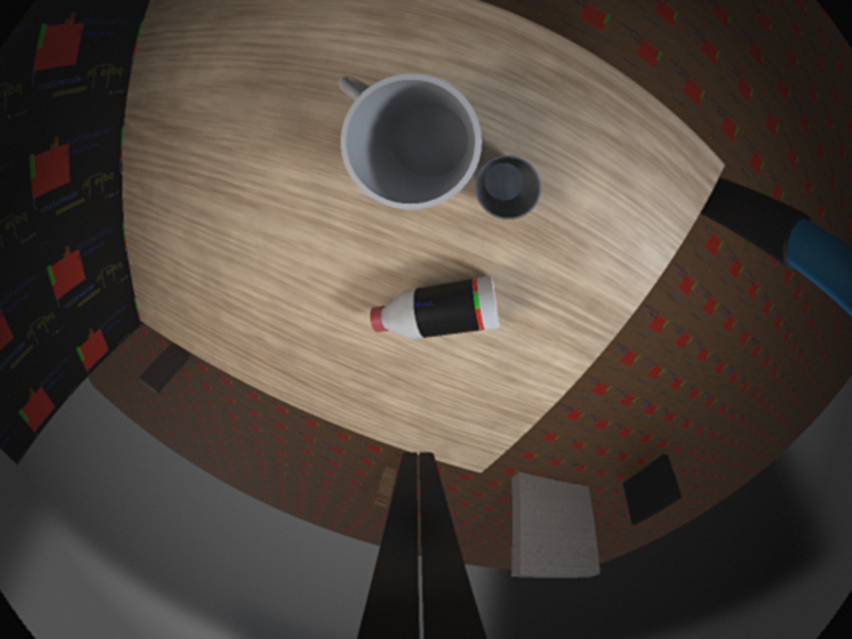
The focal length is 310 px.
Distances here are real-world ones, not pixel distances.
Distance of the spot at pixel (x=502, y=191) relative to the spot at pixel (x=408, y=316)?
16 cm
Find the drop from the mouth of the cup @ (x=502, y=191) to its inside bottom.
4 cm
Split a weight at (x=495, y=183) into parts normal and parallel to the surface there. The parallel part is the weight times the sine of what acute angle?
0°
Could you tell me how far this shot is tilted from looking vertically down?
34°
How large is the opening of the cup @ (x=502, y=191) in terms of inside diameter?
6 cm
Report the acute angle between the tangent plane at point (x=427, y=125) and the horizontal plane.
0°
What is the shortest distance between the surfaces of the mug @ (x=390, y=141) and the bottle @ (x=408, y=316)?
10 cm
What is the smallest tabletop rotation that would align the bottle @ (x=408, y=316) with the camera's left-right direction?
15°
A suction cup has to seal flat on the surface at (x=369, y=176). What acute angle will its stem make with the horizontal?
1°
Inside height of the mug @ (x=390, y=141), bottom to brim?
10 cm
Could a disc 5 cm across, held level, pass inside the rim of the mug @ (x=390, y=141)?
yes
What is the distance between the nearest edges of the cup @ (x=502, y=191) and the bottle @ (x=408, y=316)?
7 cm
